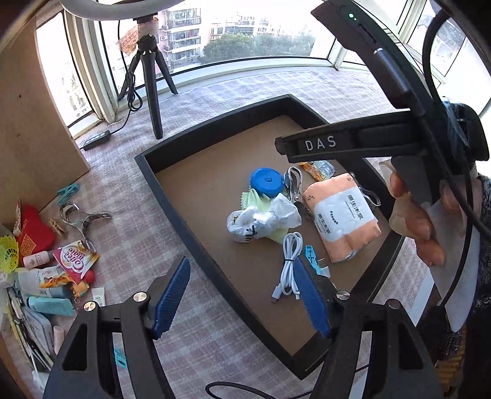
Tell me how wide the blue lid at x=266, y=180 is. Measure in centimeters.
Just about 4.8 centimeters.
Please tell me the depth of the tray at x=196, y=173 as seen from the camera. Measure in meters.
Roughly 0.276 meters from the viewpoint.
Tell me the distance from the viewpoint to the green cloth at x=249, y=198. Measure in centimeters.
25.4 centimeters or so.
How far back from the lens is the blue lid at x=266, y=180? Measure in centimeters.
Roughly 26.5 centimeters.
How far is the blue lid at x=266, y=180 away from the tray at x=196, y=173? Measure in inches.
approx 4.1 inches
